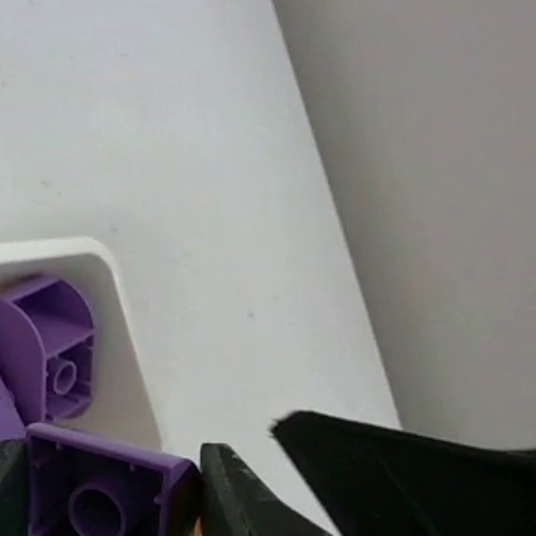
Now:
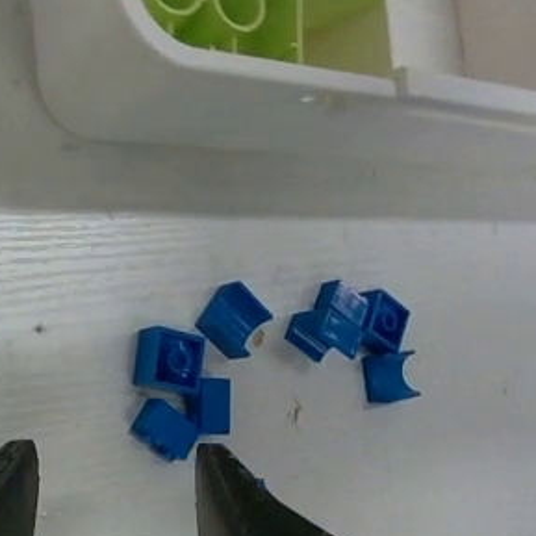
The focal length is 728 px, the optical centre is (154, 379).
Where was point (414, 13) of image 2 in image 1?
out of view
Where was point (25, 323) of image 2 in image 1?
out of view
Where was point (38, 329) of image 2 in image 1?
out of view
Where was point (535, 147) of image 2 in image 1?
out of view
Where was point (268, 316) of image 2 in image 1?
out of view
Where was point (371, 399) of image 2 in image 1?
out of view
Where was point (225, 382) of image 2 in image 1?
out of view
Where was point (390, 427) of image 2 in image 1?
out of view
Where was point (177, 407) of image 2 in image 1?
out of view
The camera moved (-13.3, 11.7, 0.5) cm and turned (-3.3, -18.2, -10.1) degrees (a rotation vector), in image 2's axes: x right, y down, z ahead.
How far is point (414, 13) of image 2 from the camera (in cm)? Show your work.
In image 1: out of view, so can't triangulate
Depth ≈ 25.6 cm
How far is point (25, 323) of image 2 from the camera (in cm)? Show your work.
In image 1: out of view, so can't triangulate
Depth ≈ 18.0 cm
